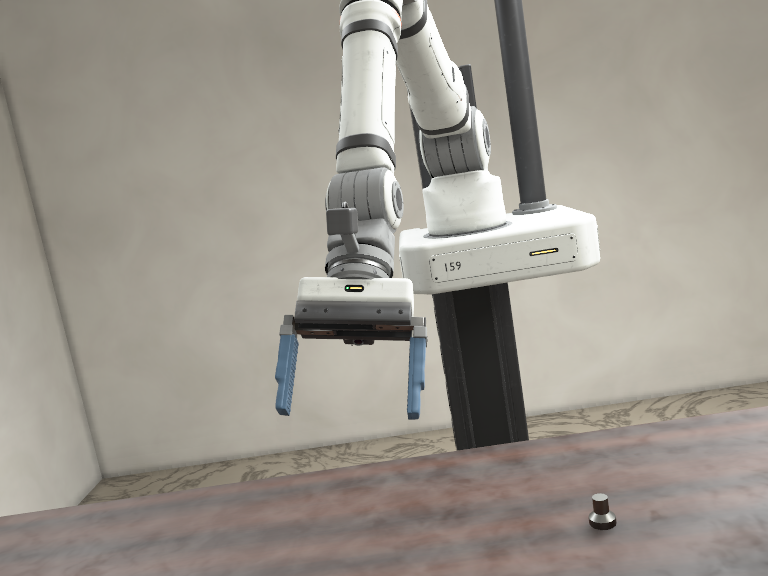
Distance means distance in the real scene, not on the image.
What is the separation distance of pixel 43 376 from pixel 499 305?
2.066 meters

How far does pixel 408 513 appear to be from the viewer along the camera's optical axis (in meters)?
0.831

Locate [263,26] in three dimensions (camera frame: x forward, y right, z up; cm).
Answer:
(272.9, -47.0, 102.0)

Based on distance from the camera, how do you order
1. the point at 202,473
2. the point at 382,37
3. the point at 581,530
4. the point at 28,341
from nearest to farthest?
1. the point at 581,530
2. the point at 382,37
3. the point at 28,341
4. the point at 202,473

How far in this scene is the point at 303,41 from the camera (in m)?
2.736

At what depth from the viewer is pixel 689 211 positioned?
2817 mm

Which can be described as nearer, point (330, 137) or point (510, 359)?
point (510, 359)

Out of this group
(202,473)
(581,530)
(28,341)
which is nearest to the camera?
(581,530)

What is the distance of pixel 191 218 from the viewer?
2.874m

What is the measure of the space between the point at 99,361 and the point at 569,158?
2.138m

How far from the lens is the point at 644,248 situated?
112.14 inches

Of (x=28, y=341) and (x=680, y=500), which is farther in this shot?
(x=28, y=341)

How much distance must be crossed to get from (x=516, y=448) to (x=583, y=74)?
2148 mm

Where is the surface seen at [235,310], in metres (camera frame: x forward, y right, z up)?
(2.940, -0.624, -0.095)

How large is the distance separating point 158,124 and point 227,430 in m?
1.316

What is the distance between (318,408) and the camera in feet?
9.876

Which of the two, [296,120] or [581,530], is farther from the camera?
[296,120]

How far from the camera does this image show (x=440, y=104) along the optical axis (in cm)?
111.3

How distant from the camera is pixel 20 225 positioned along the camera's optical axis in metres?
2.768

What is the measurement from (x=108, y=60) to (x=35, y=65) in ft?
0.967

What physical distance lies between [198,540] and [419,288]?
1.835 ft

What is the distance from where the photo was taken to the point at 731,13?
8.779ft

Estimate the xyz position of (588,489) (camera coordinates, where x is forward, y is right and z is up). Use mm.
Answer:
(816, 239, -235)
